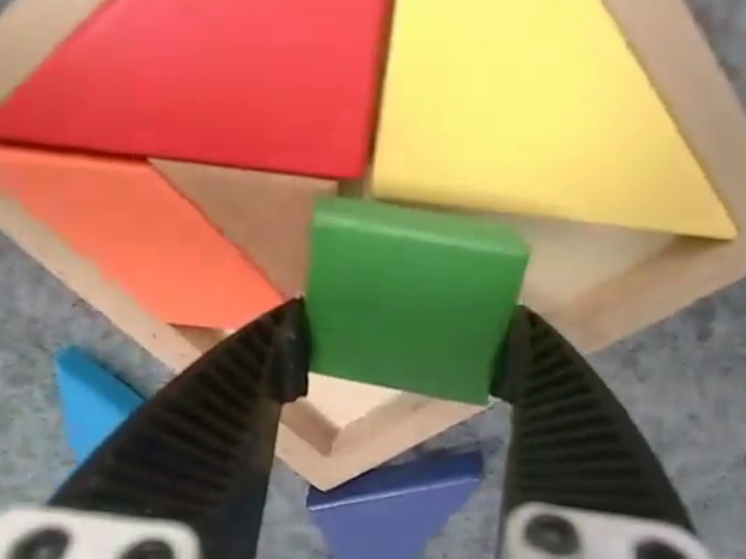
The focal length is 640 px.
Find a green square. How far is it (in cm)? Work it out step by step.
Pixel: (415, 292)
Endpoints: (309, 279), (509, 318)
Apparent size = sqrt((509 - 309)^2 + (318 - 279)^2) = 204 px
Actual size ≈ 3.6 cm
Distance = focal length * actual size / apparent size = 640 * 3.6 / 204 = 11.3 cm
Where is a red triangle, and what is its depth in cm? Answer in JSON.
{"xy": [234, 40], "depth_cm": 10.6}
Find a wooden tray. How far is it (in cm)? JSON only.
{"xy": [742, 185], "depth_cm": 11.8}
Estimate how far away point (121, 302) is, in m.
0.14
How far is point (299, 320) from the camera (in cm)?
11.6
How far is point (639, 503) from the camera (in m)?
0.08
